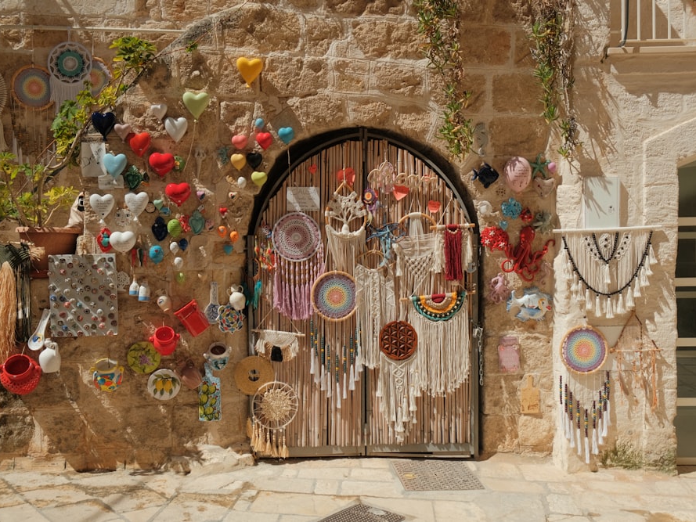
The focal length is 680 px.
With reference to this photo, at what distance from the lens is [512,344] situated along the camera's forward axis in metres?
4.54

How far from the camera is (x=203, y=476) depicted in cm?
428

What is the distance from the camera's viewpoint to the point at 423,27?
4.33m

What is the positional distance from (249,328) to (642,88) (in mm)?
2990

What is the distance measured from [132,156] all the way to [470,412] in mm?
2799

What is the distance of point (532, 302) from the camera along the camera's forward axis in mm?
4471

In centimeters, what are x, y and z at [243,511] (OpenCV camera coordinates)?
(-58, 139, 379)

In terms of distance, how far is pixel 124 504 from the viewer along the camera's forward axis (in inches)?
152

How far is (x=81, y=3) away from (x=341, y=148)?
1.87m

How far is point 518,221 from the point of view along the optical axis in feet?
14.7

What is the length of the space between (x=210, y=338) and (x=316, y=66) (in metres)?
1.89

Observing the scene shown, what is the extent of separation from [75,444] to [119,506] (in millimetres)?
711

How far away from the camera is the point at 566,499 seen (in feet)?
13.1

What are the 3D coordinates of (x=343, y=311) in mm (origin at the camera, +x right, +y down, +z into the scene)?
(-31, 340, 4540)

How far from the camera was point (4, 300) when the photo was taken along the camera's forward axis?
163 inches

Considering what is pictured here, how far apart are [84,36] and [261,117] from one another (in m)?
1.22

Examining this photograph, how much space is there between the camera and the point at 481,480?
4289mm

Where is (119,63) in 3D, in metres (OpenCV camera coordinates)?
(-1.47, -1.27, 4.39)
